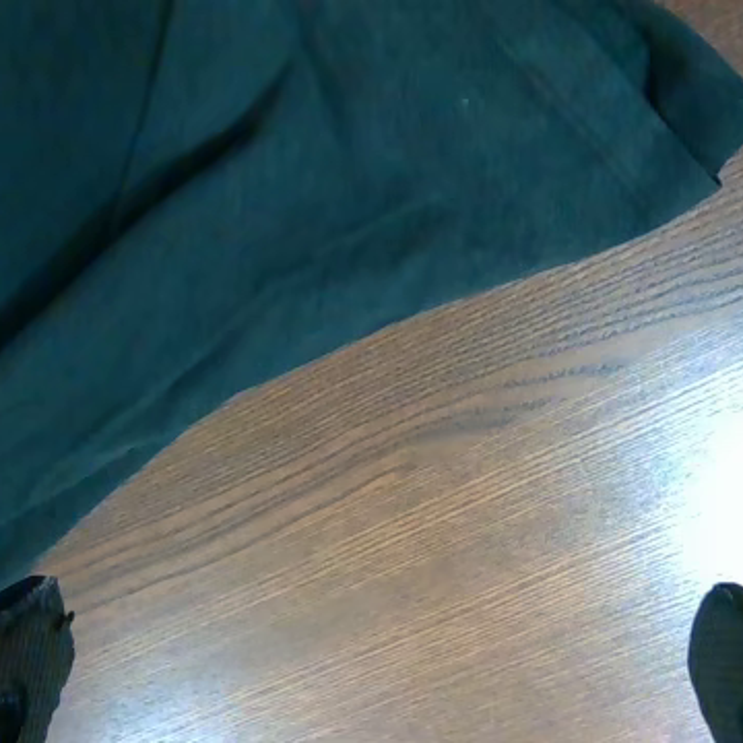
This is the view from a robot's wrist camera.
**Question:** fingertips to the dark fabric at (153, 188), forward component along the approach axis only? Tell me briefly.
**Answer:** Approx. 20.1 centimeters.

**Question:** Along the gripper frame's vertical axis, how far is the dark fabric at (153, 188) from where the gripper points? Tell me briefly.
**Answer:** Approximately 2.6 centimeters up.

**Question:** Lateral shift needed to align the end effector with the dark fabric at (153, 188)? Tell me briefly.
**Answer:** Close to 9.2 centimeters left.

